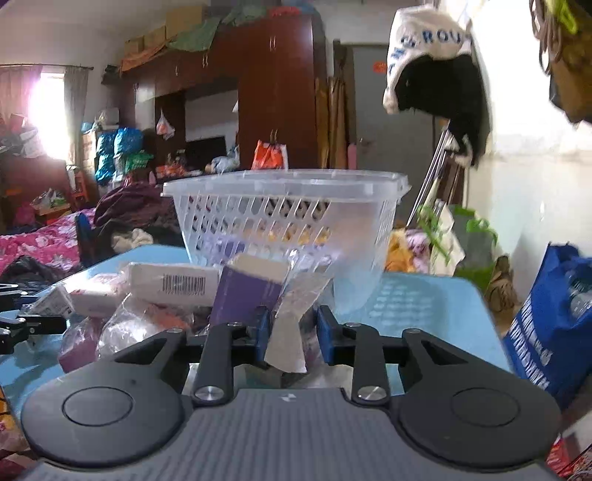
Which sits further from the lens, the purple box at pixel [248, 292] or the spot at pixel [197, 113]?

The spot at pixel [197, 113]

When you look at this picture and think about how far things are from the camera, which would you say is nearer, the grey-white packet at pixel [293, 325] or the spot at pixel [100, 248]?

The grey-white packet at pixel [293, 325]

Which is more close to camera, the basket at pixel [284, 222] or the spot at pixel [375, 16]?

The basket at pixel [284, 222]

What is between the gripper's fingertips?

A grey-white packet is between the gripper's fingertips.

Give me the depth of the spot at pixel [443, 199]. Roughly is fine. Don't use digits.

Five feet

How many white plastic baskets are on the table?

Just one.

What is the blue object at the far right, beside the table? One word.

Bag

